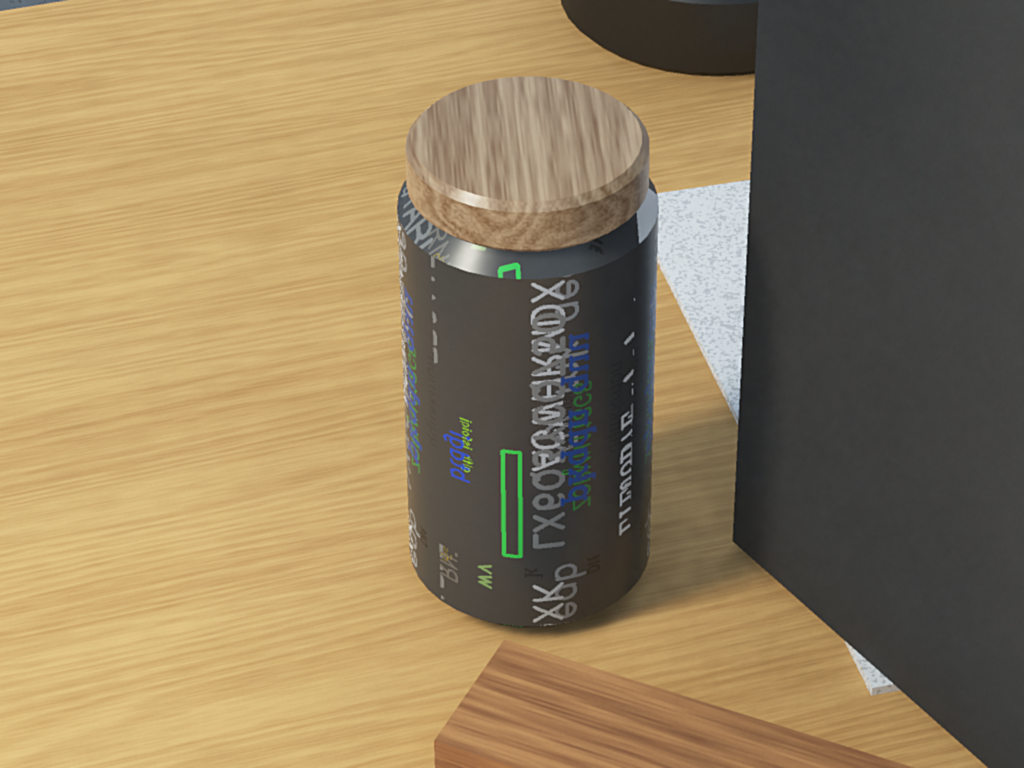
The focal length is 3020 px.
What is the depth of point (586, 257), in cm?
74.7
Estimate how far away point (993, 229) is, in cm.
69.1
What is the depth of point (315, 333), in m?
0.929
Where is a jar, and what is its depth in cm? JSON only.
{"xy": [528, 348], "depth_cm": 75.6}
